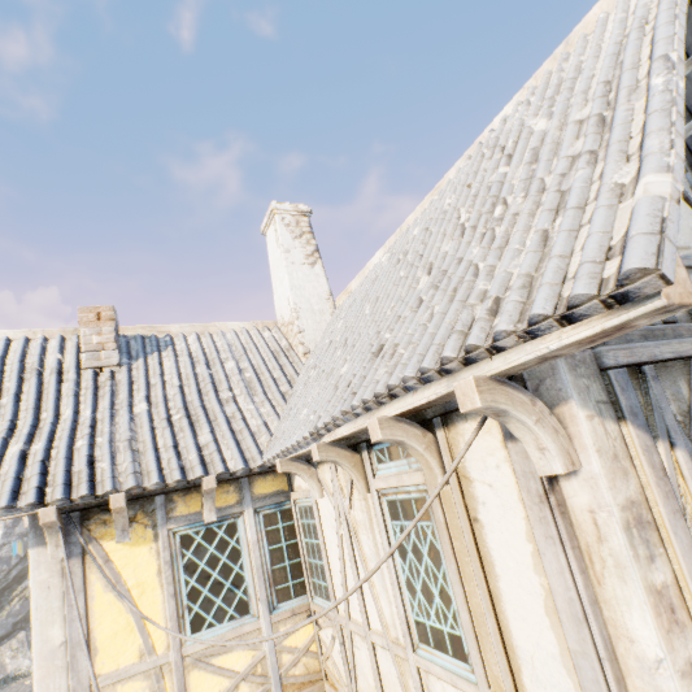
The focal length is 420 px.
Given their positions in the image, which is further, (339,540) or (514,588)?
(339,540)

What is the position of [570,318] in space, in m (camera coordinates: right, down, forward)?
(0.87, -0.10, 1.64)

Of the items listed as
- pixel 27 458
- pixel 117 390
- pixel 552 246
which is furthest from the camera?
pixel 117 390

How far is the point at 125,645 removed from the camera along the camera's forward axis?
14.6ft

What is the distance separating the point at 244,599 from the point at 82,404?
3503 mm

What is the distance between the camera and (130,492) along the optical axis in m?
4.62

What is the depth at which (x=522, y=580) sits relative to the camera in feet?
7.73

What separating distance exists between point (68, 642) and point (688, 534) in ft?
18.6

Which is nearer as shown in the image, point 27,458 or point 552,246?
point 552,246

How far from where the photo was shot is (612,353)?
2.34 m

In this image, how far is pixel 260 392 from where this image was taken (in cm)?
679

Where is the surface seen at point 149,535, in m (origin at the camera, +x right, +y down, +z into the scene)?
(-2.41, 2.34, 4.93)

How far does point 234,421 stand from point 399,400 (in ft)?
12.8

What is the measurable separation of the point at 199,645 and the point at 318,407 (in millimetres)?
3276

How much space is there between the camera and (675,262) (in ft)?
4.63

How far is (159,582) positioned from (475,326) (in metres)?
4.93

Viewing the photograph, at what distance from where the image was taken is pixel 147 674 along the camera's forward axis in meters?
4.42

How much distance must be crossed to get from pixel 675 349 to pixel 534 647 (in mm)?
1995

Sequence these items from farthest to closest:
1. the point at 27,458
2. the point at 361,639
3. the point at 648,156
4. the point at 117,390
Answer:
1. the point at 117,390
2. the point at 27,458
3. the point at 361,639
4. the point at 648,156

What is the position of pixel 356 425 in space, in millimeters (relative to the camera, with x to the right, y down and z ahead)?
(83, 642, 3291)

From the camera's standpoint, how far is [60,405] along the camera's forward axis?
567 centimetres

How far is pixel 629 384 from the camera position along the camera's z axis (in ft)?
7.63
